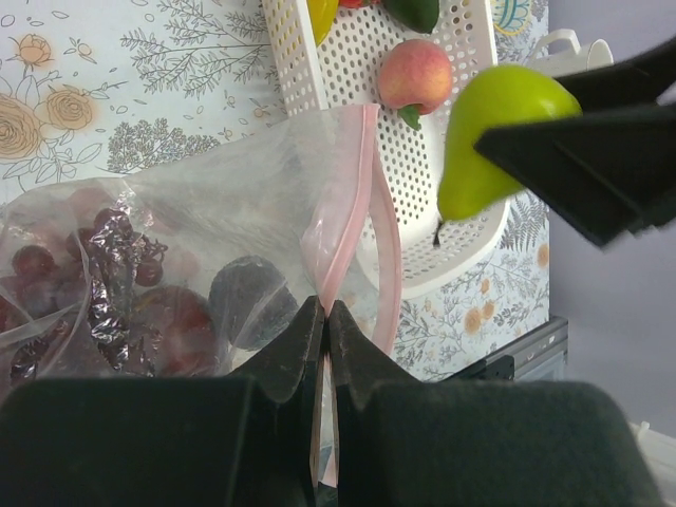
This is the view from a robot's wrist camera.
Question: Need the farther of pixel [207, 44] and pixel [577, 376] from the camera.
Answer: pixel [577, 376]

Question: How far from the camera would you say pixel [369, 173] is?
Answer: 15.4 centimetres

Question: quick q: pixel [459, 238] under 24 centimetres from the cam? Reply YES or NO.
Answer: NO

Question: How far are pixel [577, 376] and pixel [87, 250] from each other?
Answer: 84.6 centimetres

Question: What depth would a depth sensor at the camera report for pixel [87, 250]?
Answer: 28.7 centimetres

Question: distance camera pixel [315, 80]
Answer: 29.5 centimetres

Question: How far off is pixel [315, 80] from pixel [459, 238]?
Answer: 25.9 centimetres

Question: Is distance camera to pixel [336, 242] smaller than 8.4 centimetres? Reply YES or NO.
Answer: NO

